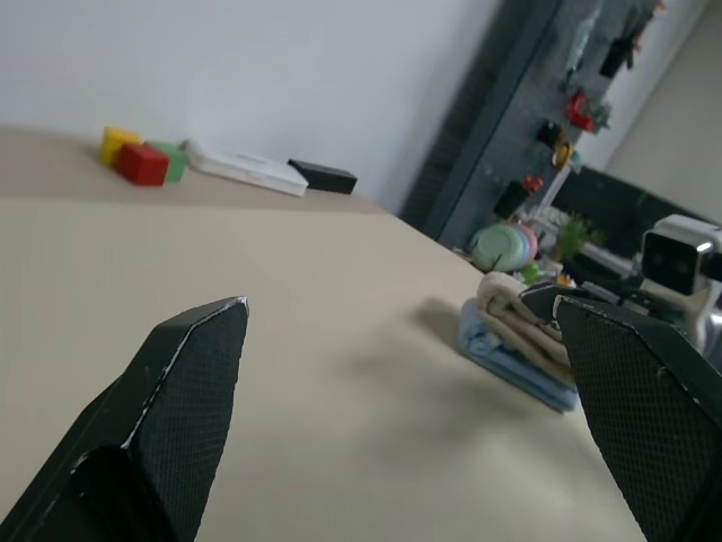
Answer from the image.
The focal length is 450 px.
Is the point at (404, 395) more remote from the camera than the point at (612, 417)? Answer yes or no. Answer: yes
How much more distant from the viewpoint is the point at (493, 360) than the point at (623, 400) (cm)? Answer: 41.0 centimeters
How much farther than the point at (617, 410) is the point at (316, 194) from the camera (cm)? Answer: 76.4 centimeters
